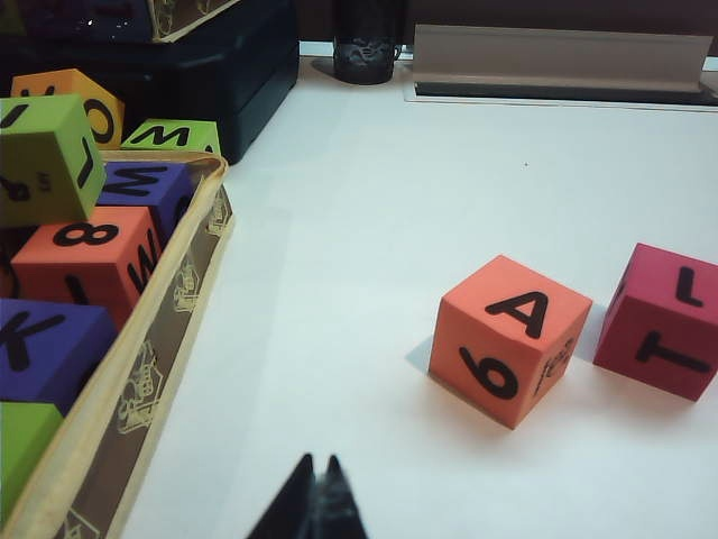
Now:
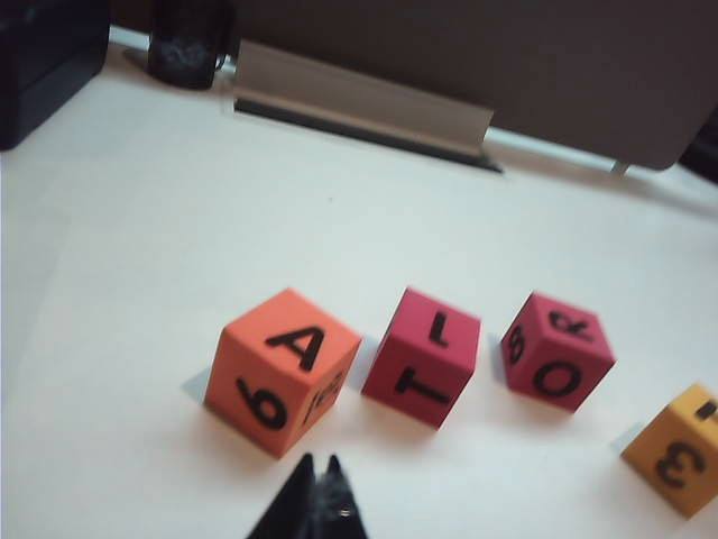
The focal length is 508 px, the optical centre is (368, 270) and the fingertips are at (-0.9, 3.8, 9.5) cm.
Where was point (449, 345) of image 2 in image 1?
[703, 304]
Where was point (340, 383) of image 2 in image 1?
[570, 351]
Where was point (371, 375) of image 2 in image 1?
[605, 343]
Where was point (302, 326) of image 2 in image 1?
[522, 292]
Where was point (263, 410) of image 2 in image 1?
[490, 379]
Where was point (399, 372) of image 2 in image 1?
[641, 338]
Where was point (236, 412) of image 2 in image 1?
[462, 381]
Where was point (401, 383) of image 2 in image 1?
[643, 350]
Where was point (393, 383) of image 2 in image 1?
[633, 350]
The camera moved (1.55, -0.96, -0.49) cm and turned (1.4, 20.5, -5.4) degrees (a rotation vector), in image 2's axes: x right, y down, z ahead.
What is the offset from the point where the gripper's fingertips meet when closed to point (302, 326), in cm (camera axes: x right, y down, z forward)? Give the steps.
In image 1: (522, 292)
Lens distortion: small
Without the rotation = (522, 292) rotated by (-1.4, -20.5, 5.4) degrees = (333, 309)
Parallax in x = 333 - 302 = 31 px
Pixels from centre = 333 - 368 = -35 px
Depth = (focal length * move right - pixels from centre * move ahead) / parallax = (508 * 1.55 - (-35) * (-0.49)) / 31 = (787.4 - 17.15) / 31 = 770.25 / 31 = 24.8 cm
Right of the camera = (x - centre x) * depth / focal length = (302 - 368) * 24.8 / 508 = -3.2 cm
Down from the camera = (y - centre y) * depth / focal length = (326 - 270) * 24.8 / 508 = 2.7 cm
Offset = (right, down, depth) - fingertips = (-3.2, 2.7, 24.8) - (-0.9, 3.8, 9.5) = (-2.3, -1.1, 15.3) cm
Would the fingertips close on that exact spot? no
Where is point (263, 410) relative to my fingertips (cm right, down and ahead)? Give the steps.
In image 1: (490, 379)
Lens distortion: small
Without the rotation = (490, 379) rotated by (-1.4, -20.5, 5.4) degrees = (295, 393)
Parallax in x = 295 - 263 = 32 px
Pixels from centre = 295 - 368 = -73 px
Depth = (focal length * move right - pixels from centre * move ahead) / parallax = (508 * 1.55 - (-73) * (-0.49)) / 32 = (787.4 - 35.77) / 32 = 751.63 / 32 = 23.5 cm
Right of the camera = (x - centre x) * depth / focal length = (263 - 368) * 23.5 / 508 = -4.9 cm
Down from the camera = (y - centre y) * depth / focal length = (410 - 270) * 23.5 / 508 = 6.5 cm
Offset = (right, down, depth) - fingertips = (-4.9, 6.5, 23.5) - (-0.9, 3.8, 9.5) = (-4.0, 2.7, 14.0) cm
Would the fingertips close on that exact spot? no
